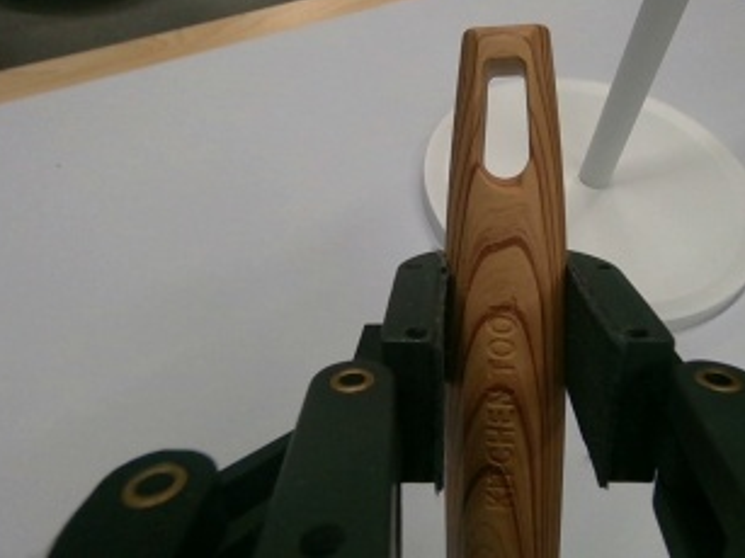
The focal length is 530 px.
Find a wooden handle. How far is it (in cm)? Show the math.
Location: (505, 292)
Opposite edges: (454, 290), (560, 291)
Size in the image = sqrt((560 - 454)^2 + (291 - 290)^2) = 106 px
Actual size: about 1.9 cm
Distance = focal length * actual size / size in the image = 530 * 1.9 / 106 = 9.5 cm
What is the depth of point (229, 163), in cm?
32.1
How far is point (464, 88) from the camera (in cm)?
9.8
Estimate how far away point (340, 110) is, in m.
0.361
